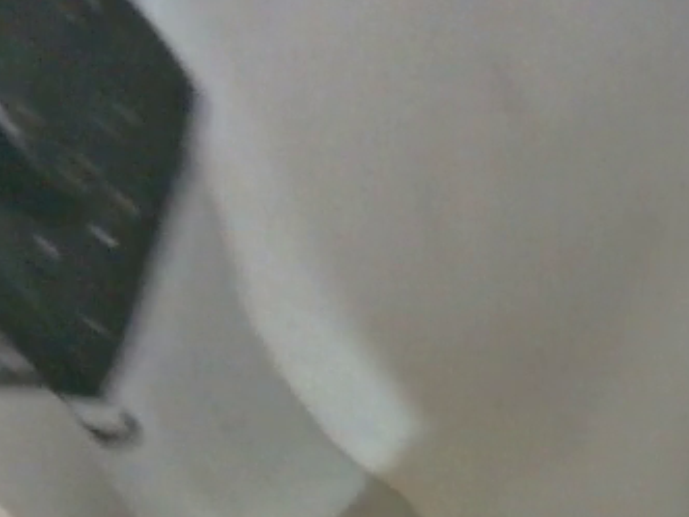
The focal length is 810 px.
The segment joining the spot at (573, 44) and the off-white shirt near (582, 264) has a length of 19 mm.
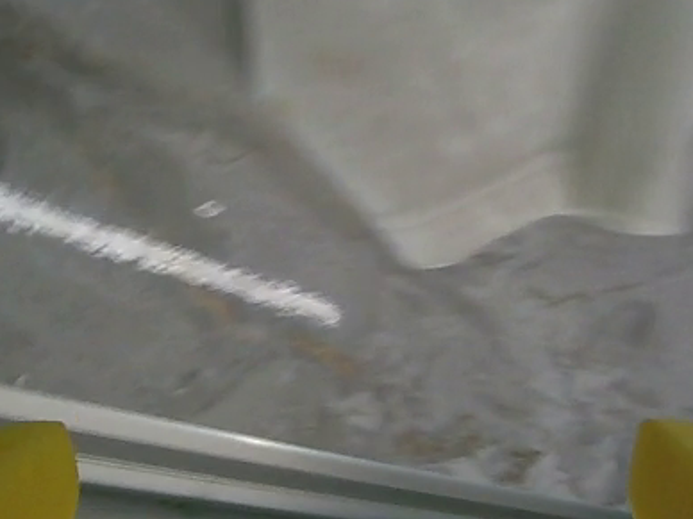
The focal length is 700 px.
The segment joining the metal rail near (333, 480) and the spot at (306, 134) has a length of 119 mm.
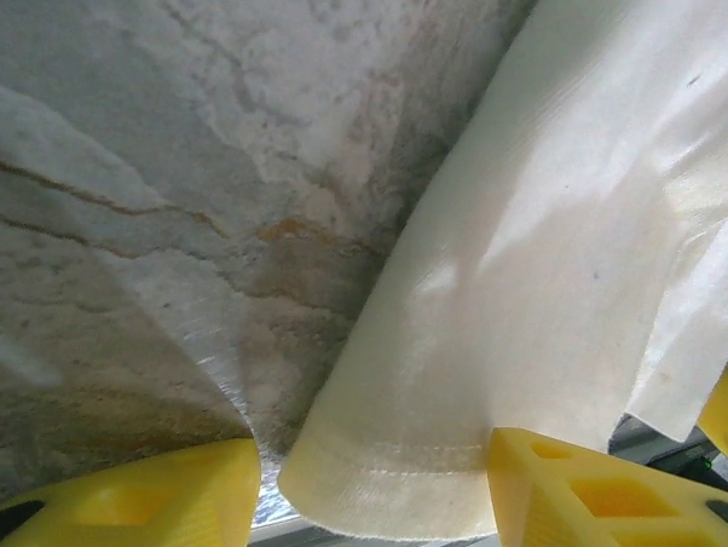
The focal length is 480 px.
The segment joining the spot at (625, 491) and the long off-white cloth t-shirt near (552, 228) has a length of 44 mm.
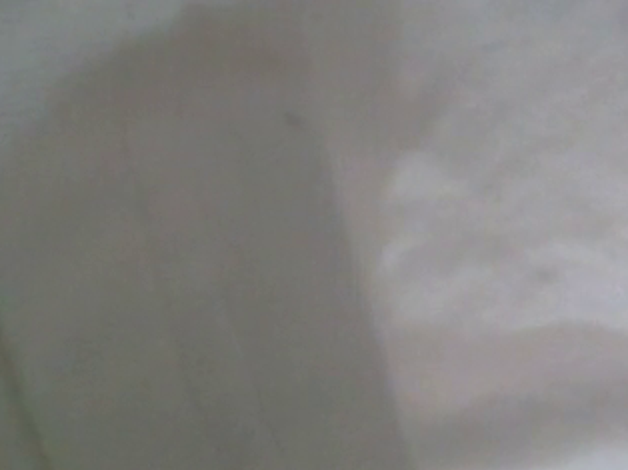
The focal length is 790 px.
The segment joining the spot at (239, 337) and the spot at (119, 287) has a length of 16 mm.
